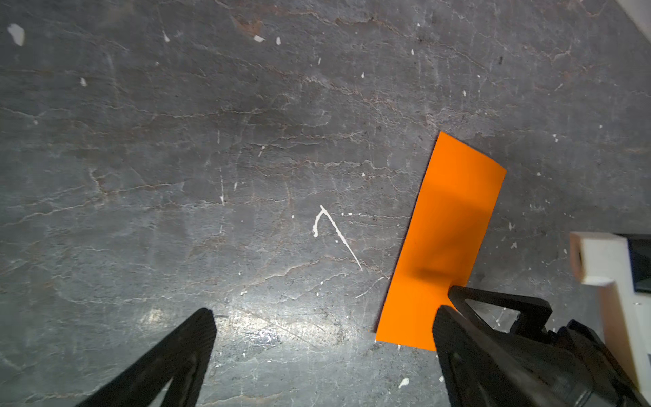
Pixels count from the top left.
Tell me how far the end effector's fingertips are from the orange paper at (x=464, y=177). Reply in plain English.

The gap from the gripper tips to the orange paper at (x=464, y=177) is around 0.221 m.

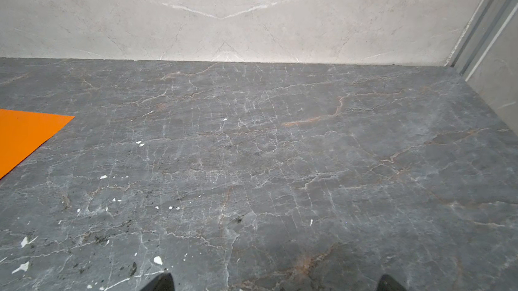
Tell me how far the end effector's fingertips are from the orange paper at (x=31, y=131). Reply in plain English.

The gap from the gripper tips to the orange paper at (x=31, y=131) is around 0.385 m.

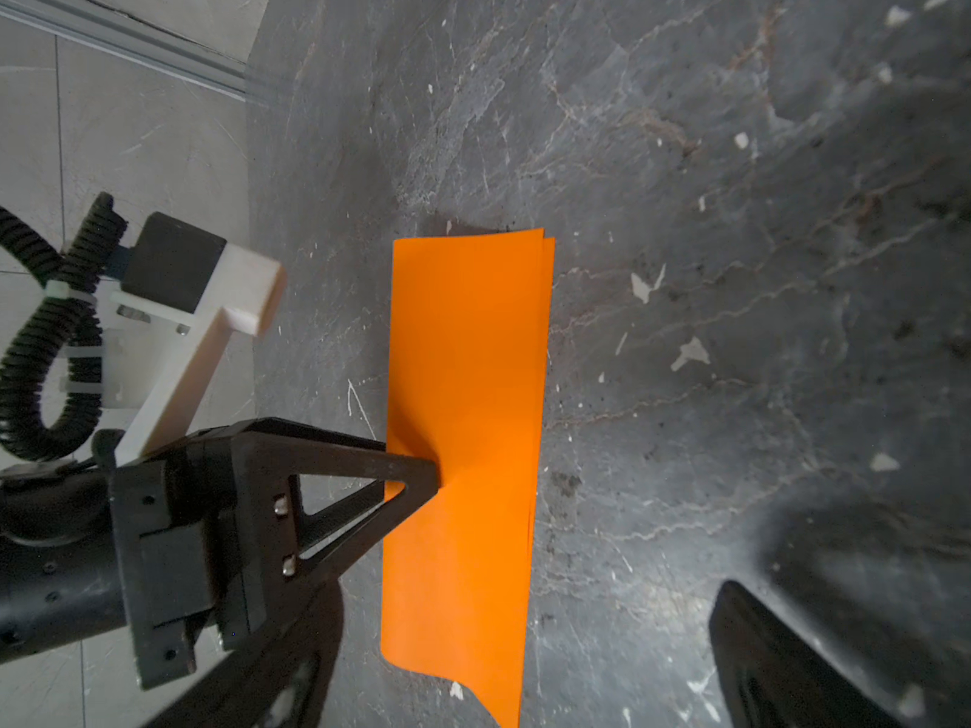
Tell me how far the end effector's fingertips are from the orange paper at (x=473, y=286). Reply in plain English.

The gap from the gripper tips to the orange paper at (x=473, y=286) is around 0.119 m.

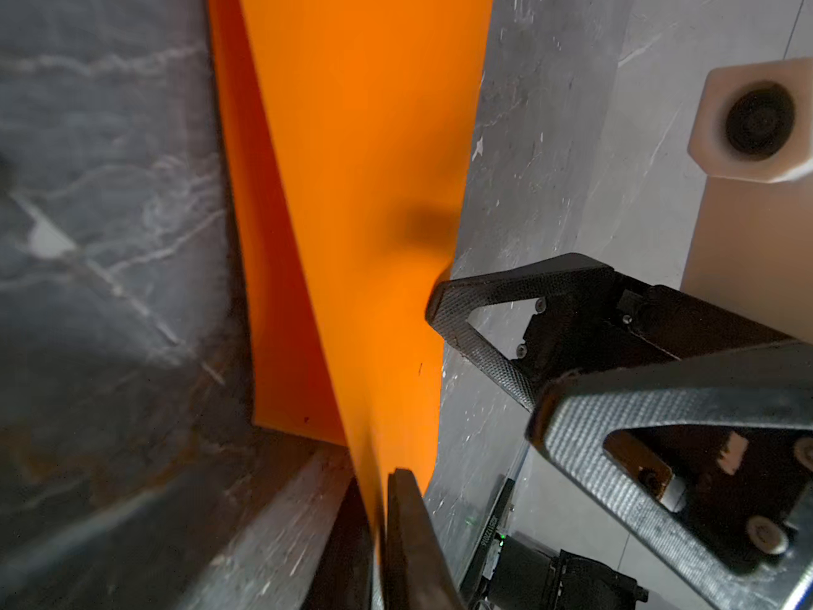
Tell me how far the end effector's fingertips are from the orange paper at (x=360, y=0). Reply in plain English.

The gap from the gripper tips to the orange paper at (x=360, y=0) is around 0.097 m.

